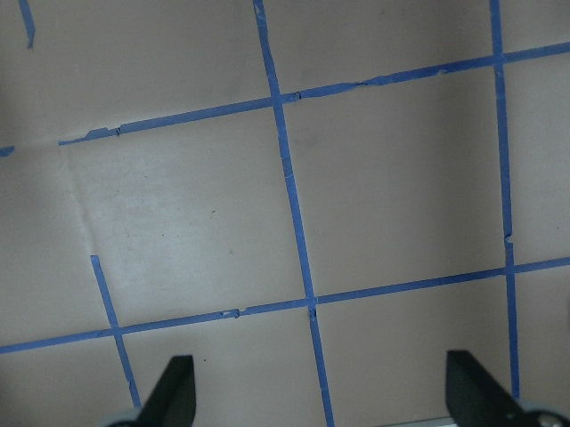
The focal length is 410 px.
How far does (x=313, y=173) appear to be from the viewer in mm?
470

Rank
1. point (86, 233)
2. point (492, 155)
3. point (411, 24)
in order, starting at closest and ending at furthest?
point (411, 24)
point (492, 155)
point (86, 233)

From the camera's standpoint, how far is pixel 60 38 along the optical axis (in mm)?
441

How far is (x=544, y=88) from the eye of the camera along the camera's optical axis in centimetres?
44.3

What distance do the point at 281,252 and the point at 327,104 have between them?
6.97 inches

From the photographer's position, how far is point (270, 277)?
1.640ft

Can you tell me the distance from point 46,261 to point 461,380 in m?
0.51

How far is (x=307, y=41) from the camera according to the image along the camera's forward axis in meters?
0.44

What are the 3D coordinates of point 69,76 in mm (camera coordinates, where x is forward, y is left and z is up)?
(450, 236, 149)

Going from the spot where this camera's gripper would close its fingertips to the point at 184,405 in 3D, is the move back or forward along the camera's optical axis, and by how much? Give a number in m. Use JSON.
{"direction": "back", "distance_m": 0.028}

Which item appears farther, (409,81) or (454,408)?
(409,81)

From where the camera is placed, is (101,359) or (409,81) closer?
(409,81)

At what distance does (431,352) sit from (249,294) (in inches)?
9.43

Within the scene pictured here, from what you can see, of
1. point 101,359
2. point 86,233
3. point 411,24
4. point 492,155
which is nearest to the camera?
point 411,24

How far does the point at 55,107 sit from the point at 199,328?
1.005 feet

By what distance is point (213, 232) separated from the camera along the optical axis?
19.22 inches

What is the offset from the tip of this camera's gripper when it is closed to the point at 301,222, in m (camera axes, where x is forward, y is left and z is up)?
(0.323, -0.005, 0.047)

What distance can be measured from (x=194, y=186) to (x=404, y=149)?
0.790 feet

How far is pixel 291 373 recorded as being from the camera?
1.740ft

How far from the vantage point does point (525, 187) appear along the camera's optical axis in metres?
0.47

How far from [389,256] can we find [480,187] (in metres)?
0.13

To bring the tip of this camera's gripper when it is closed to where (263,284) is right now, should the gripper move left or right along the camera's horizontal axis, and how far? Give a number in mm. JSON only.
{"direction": "left", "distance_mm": 40}

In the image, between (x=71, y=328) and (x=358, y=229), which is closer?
(x=358, y=229)

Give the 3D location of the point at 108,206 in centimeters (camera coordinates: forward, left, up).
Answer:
(48.3, 20.8, 0.8)

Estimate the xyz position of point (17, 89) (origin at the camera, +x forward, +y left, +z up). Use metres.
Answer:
(0.454, 0.297, 0.137)

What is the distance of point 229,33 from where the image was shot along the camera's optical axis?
437 millimetres

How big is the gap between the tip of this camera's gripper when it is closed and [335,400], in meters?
0.42
